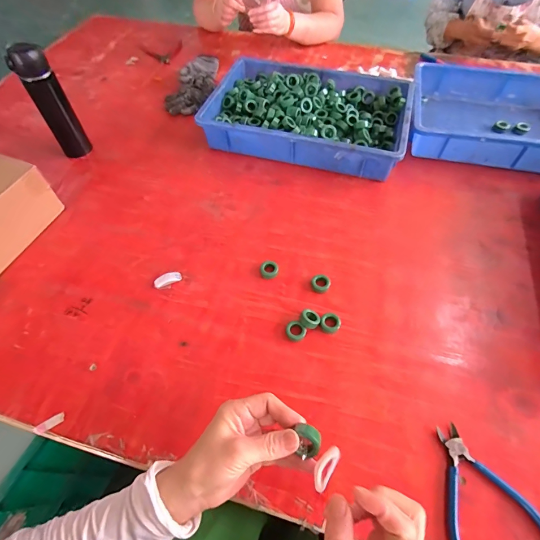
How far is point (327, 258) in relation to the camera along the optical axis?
0.59 metres

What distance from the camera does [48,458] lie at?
0.71 meters

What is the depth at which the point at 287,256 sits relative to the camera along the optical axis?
0.59 metres

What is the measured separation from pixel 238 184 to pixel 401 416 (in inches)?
20.35

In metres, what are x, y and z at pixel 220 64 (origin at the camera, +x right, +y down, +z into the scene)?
(-0.144, -0.598, 0.971)

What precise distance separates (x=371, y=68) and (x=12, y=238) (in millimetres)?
966

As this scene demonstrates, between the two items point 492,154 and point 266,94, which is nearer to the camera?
point 492,154

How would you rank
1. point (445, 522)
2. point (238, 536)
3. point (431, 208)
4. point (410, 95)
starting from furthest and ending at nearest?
point (410, 95) > point (431, 208) > point (238, 536) > point (445, 522)

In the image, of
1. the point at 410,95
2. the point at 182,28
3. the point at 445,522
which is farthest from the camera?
the point at 182,28

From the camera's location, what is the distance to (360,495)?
0.873 ft

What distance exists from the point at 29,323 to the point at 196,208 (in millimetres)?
343

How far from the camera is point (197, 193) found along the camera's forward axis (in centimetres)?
69.2

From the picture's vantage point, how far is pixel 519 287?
21.49 inches

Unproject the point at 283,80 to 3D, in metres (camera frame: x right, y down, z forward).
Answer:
(0.031, -0.440, 0.775)

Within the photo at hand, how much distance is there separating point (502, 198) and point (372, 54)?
62.9 cm

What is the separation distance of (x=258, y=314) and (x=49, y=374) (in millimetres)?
314

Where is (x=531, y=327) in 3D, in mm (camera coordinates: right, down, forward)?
(399, 87, 509)

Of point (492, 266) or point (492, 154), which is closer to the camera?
point (492, 266)

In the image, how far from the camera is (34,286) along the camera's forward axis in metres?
0.56

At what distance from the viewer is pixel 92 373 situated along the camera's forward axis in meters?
0.49

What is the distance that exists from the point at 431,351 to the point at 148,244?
0.51 m

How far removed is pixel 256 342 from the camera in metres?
0.50

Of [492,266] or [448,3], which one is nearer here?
[492,266]
